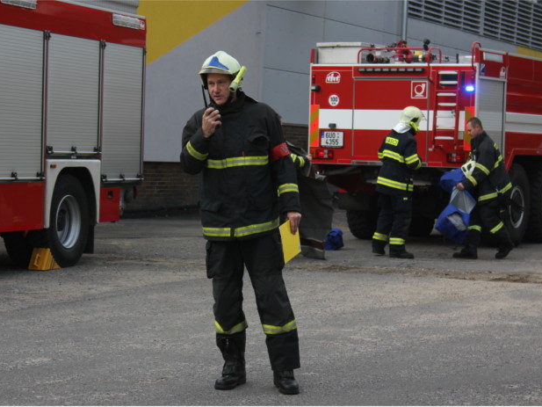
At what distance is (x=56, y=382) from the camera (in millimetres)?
5765

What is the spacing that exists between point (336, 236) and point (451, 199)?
157cm

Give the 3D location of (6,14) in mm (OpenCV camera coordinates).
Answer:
(-2584, -1846, 10066)

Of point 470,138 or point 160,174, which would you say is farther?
point 160,174

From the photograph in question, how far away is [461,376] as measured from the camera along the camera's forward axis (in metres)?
6.13

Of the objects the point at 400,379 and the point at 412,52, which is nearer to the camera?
the point at 400,379

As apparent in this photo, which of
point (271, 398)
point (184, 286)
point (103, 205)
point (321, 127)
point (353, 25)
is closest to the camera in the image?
point (271, 398)

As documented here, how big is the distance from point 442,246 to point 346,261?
285cm

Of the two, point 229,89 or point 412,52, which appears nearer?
point 229,89

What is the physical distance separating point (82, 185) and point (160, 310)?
143 inches

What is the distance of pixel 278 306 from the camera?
223 inches

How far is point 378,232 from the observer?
42.5ft

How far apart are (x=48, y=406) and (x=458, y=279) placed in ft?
20.4

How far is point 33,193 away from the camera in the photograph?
1059 centimetres

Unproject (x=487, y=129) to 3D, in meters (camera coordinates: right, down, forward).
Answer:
(2.92, -1.00, 14.01)

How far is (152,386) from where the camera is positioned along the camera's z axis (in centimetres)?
571

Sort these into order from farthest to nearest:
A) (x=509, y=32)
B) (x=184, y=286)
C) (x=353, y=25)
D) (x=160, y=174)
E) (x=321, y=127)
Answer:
(x=509, y=32) → (x=353, y=25) → (x=160, y=174) → (x=321, y=127) → (x=184, y=286)

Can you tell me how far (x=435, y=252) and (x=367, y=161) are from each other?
1.59 metres

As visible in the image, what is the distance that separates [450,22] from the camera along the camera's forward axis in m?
26.5

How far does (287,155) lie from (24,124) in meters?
5.30

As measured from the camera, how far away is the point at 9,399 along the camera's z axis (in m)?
5.37

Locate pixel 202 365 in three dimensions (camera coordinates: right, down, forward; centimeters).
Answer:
(-42, 99, 630)

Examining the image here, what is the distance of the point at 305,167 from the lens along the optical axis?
11719 mm
